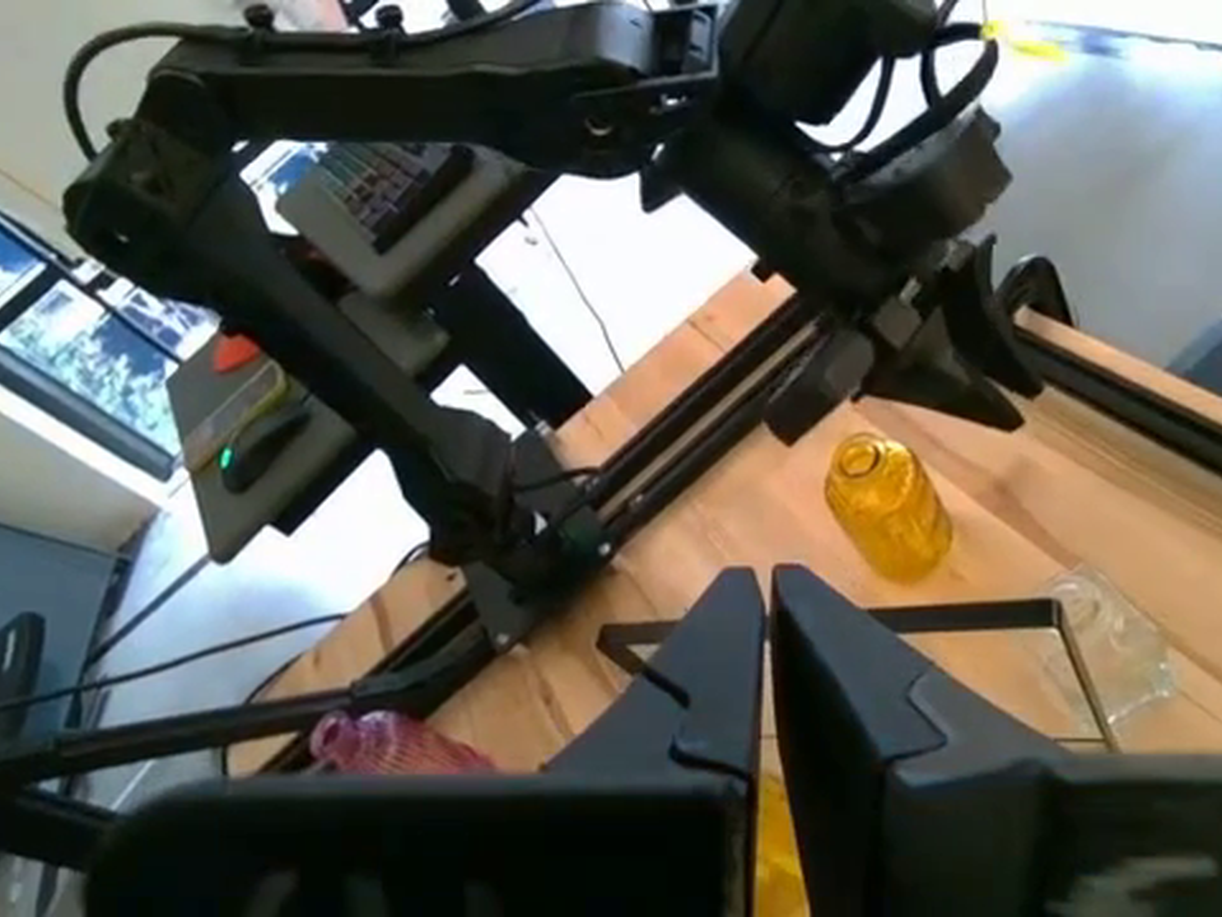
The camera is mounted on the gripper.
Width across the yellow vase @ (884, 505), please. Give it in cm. The yellow vase @ (884, 505): about 6.0 cm.
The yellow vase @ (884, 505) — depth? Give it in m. 0.483 m or so.
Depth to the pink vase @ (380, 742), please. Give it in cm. Somewhere near 54.2 cm.
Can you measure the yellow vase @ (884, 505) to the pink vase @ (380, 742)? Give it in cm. Roughly 35.8 cm in a straight line.
